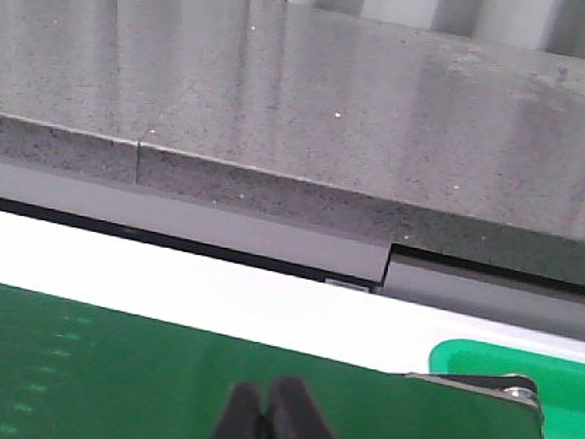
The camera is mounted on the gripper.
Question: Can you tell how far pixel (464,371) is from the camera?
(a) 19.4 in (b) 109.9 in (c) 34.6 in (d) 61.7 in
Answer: a

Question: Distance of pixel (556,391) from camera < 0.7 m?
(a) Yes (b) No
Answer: a

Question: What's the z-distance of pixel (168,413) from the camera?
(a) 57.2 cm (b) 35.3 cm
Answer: b

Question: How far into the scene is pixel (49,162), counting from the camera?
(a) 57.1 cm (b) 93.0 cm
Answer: a

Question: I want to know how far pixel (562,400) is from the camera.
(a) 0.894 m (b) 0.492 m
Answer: b

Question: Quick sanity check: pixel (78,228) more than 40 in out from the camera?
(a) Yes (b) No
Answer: b

